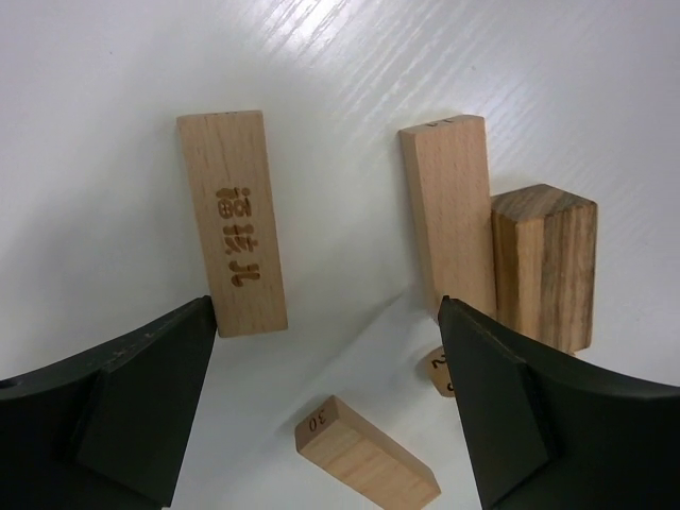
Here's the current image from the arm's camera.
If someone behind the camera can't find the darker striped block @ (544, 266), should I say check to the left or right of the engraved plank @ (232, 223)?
right
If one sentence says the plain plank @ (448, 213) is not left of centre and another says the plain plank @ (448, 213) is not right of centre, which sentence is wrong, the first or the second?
the second
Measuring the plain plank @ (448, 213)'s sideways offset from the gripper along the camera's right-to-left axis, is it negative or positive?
negative
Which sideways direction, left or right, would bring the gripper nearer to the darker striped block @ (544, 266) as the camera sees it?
right
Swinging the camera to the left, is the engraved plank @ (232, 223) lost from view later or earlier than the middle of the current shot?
later
